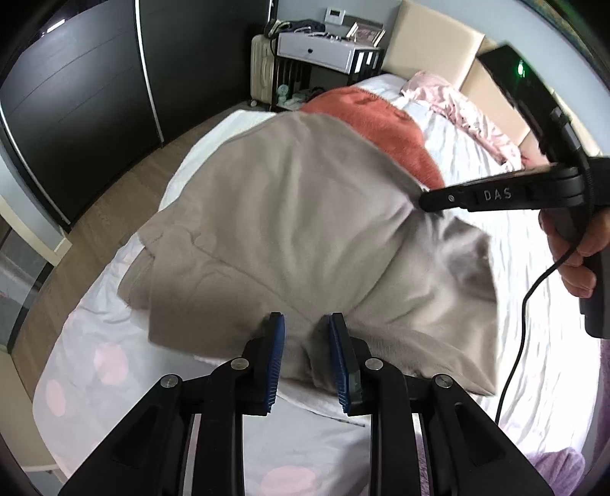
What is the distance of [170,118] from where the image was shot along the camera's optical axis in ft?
3.26

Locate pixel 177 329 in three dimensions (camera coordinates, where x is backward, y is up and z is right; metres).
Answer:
(-0.103, -0.036, -0.065)

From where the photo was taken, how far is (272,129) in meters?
0.17

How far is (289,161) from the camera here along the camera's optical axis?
0.516 feet

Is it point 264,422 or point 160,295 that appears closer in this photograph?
point 160,295

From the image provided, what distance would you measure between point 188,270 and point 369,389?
0.10 meters

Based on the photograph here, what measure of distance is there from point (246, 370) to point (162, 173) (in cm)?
129.5

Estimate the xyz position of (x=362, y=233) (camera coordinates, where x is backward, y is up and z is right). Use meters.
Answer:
(-0.145, 0.016, 0.036)

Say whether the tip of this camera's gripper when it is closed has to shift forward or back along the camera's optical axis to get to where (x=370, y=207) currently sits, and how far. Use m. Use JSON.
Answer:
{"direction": "forward", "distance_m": 0.023}

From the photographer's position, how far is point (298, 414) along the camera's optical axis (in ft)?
0.77

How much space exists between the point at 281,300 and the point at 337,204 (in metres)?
0.07

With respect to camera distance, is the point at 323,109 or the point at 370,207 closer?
the point at 370,207

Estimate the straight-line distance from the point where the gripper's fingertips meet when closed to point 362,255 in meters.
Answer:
0.05

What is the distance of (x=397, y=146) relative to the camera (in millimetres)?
277

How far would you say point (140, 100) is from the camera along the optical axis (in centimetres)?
75.0

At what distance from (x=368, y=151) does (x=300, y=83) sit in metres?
1.59

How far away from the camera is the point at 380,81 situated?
0.83m

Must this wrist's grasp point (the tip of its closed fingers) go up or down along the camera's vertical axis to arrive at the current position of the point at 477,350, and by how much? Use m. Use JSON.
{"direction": "down", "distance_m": 0.027}

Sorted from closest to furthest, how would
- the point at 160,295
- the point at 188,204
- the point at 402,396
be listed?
the point at 402,396, the point at 160,295, the point at 188,204

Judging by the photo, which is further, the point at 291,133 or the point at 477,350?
the point at 291,133

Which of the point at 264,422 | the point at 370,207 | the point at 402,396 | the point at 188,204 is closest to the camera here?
the point at 402,396

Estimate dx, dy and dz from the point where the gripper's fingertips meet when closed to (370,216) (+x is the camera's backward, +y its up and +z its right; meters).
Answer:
(-0.021, 0.063, 0.044)

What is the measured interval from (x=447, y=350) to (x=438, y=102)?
43.09 inches

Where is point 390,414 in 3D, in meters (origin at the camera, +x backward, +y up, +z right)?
(-0.051, -0.043, 0.023)

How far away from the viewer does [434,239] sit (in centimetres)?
15.6

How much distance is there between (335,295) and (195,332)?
0.08m

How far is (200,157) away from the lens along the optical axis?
20.1 cm
